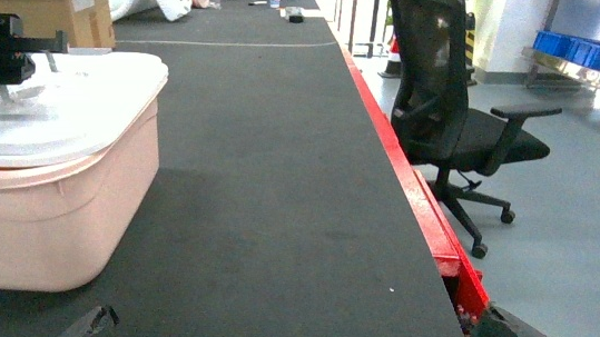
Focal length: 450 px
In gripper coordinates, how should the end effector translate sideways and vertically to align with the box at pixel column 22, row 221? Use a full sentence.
The sideways and vertical offset from the gripper's axis to the box at pixel column 22, row 221 is 20.0 centimeters left and 11.4 centimeters down.

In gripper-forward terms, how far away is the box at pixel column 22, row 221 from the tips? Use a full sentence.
Moving straight along its axis, the tool tip reaches the level of the box at pixel column 22, row 221 after 23.3 centimeters.

